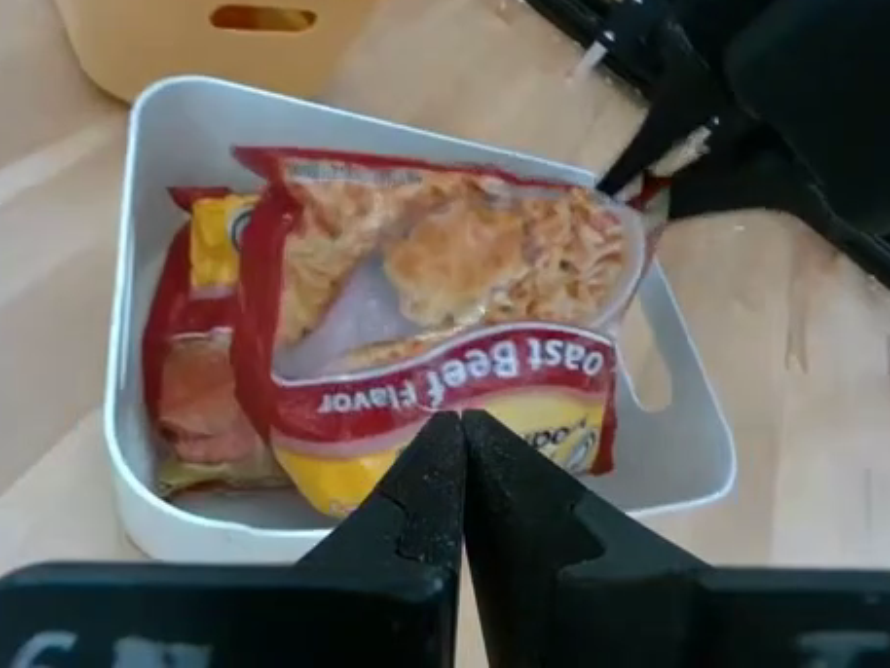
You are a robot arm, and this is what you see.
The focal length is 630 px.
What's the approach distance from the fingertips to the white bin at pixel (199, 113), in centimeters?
11.4 cm
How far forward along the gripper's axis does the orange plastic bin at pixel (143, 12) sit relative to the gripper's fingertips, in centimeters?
16.1 cm
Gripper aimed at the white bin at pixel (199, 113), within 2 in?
Nope
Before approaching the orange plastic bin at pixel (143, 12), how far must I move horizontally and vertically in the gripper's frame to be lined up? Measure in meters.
Left 0.105 m; up 0.085 m
